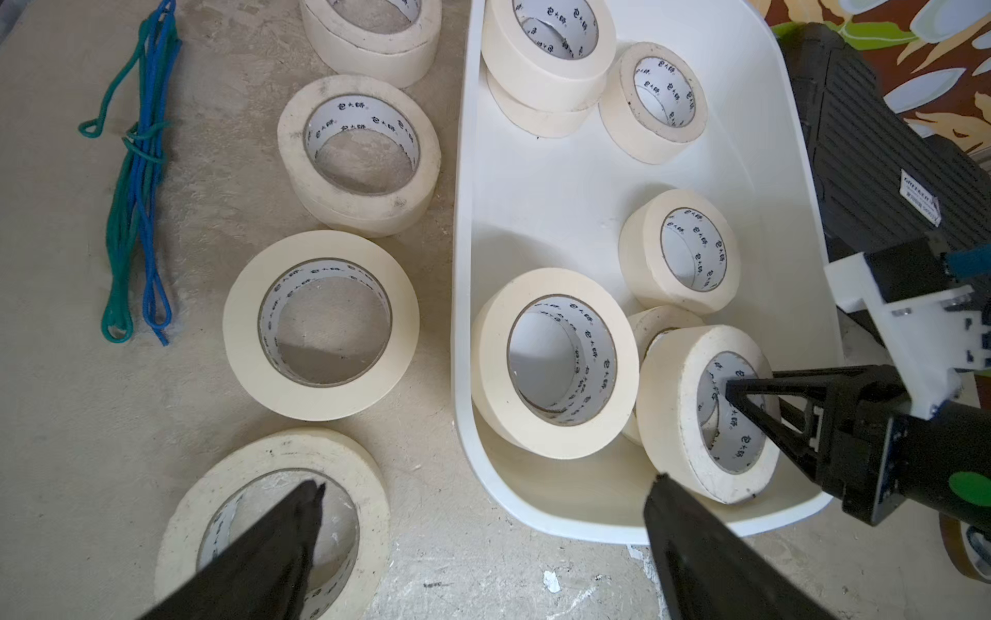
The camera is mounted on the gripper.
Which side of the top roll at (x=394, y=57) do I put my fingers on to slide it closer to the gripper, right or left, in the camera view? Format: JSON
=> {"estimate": "left"}
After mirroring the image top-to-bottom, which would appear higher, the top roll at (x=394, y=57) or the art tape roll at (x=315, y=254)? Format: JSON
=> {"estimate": "the art tape roll"}
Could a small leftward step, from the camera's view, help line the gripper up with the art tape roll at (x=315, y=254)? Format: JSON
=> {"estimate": "yes"}
